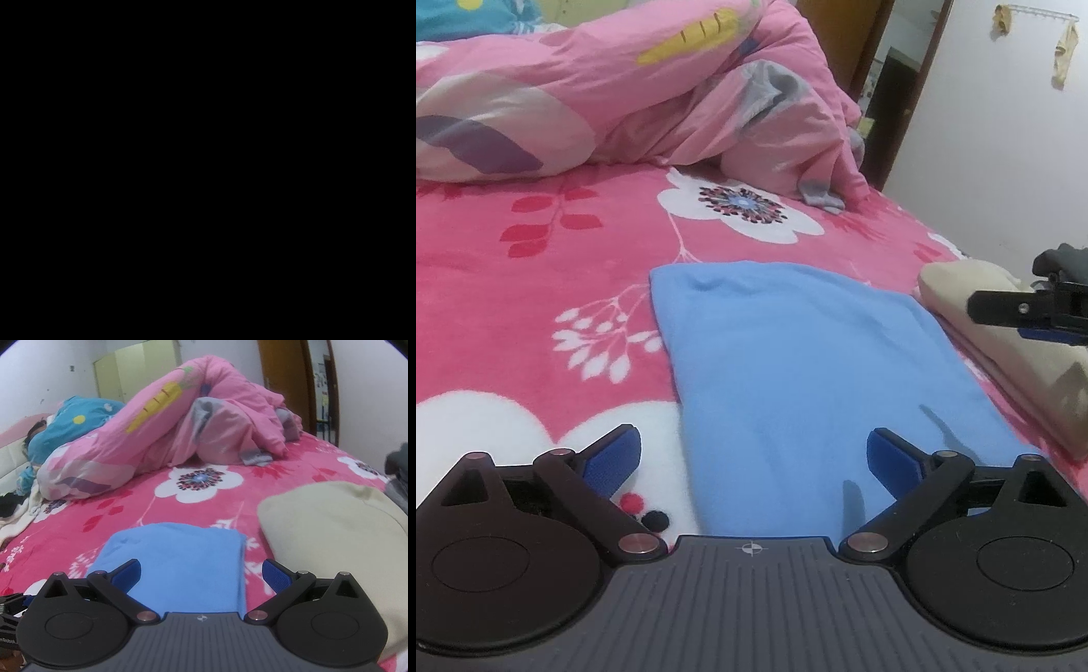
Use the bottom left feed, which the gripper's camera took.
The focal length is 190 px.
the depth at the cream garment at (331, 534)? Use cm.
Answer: 15.5
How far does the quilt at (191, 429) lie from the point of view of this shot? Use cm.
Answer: 54.5
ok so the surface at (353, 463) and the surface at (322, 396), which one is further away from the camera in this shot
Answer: surface at (322, 396)
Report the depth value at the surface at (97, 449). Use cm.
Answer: 45.5
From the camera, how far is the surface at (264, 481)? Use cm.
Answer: 45.4
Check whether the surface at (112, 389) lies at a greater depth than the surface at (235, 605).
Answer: yes
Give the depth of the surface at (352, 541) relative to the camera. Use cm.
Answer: 14.1
